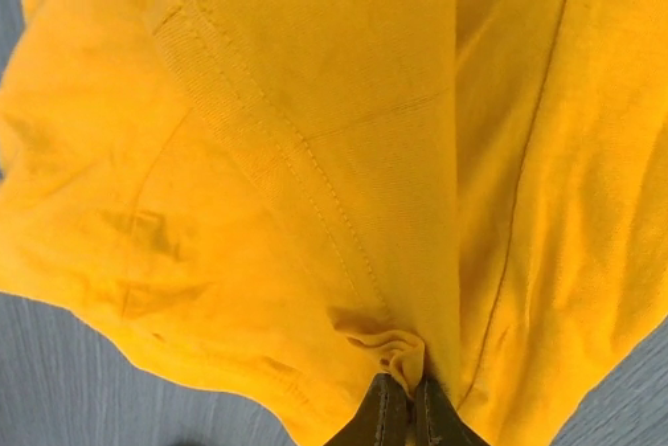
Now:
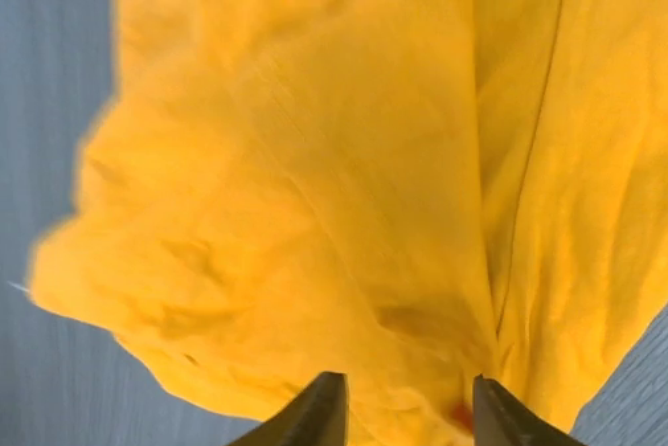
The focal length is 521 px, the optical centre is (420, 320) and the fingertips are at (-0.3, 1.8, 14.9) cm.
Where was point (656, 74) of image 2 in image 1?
out of view
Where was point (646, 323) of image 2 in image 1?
[667, 310]
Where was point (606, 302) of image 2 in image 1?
[621, 286]
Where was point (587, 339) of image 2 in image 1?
[596, 325]
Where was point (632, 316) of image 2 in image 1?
[651, 302]
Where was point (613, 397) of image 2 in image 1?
[628, 383]
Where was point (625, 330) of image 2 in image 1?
[640, 316]
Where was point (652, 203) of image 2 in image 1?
out of view
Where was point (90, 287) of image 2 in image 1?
[31, 264]
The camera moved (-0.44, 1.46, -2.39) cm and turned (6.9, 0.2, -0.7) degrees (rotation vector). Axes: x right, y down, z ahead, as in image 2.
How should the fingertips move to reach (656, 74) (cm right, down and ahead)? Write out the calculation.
In image 1: out of view, so can't triangulate
Depth ≈ 13.6 cm
Right of the camera = (x - centre x) × depth / focal length = (656 - 420) × 13.6 / 521 = 6.2 cm
Down from the camera = (y - centre y) × depth / focal length = (74 - 320) × 13.6 / 521 = -6.4 cm
Offset = (right, down, depth) - fingertips = (6.2, -6.4, 13.6) - (-0.3, 1.8, 14.9) = (6.5, -8.2, -1.3) cm
Between the fingers? no
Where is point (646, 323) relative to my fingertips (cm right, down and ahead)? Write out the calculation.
In image 1: (667, 310)
Lens distortion: small
Without the rotation = (667, 310) rotated by (-6.9, -0.2, 0.7) degrees = (666, 376)
Shift in y = 376 - 323 = 53 px
Pixels from centre = 376 - 320 = 56 px
Depth = (focal length × move down - pixels from centre × move ahead) / shift = (521 × 1.46 - 56 × (-2.39)) / 53 = (760.66 - (-133.84)) / 53 = 894.5 / 53 = 16.9 cm
Right of the camera = (x - centre x) × depth / focal length = (646 - 420) × 16.9 / 521 = 7.3 cm
Down from the camera = (y - centre y) × depth / focal length = (323 - 320) × 16.9 / 521 = 0.1 cm
Offset = (right, down, depth) - fingertips = (7.3, 0.1, 16.9) - (-0.3, 1.8, 14.9) = (7.6, -1.7, 2.0) cm
Between the fingers? no
